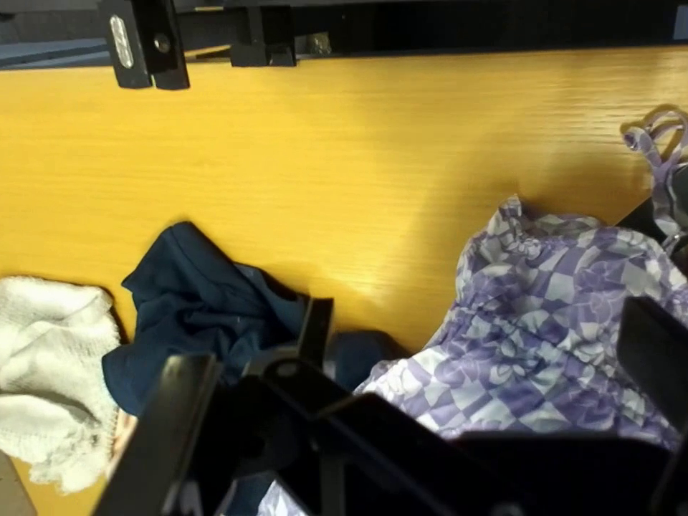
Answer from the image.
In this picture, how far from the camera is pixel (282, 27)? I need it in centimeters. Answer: 30.5 cm
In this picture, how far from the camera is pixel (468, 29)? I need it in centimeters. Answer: 28.2 cm
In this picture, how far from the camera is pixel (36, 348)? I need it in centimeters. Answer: 52.2 cm
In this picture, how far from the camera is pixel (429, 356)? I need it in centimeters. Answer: 22.6 cm
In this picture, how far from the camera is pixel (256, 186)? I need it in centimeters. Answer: 38.3 cm
